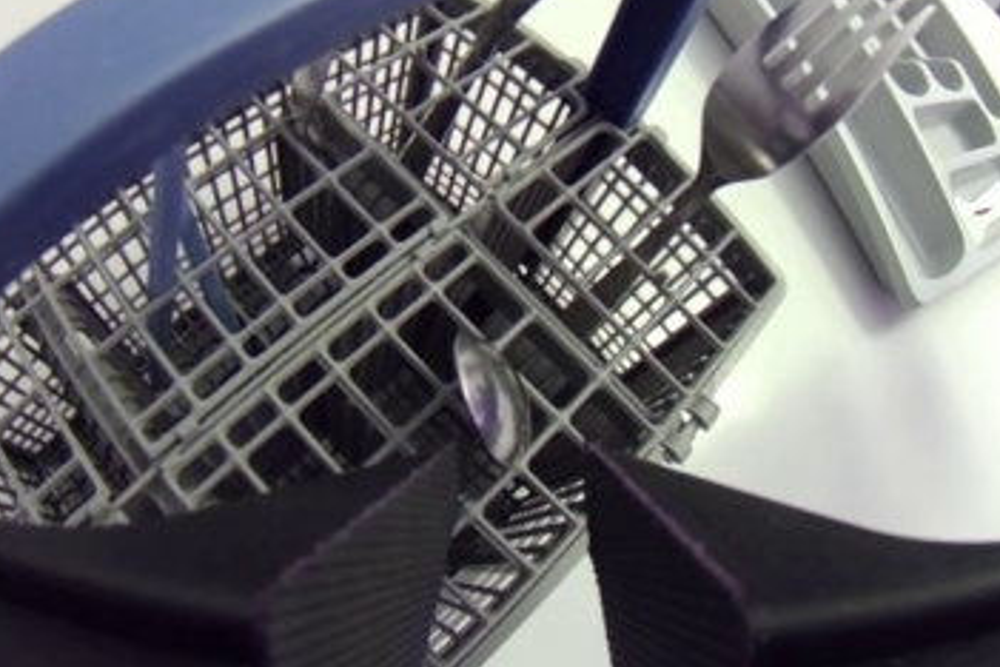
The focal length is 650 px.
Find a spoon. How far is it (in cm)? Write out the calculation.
Pixel: (482, 397)
Edges: (460, 334), (518, 449)
Size in the image = √((518 - 460)² + (449 - 334)²) = 129 px
True size ≈ 2.8 cm
Depth = focal length × true size / size in the image = 650 × 2.8 / 129 = 14.1 cm
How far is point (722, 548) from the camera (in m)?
0.06
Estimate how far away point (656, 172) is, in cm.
18.0
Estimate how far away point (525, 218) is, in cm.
16.8
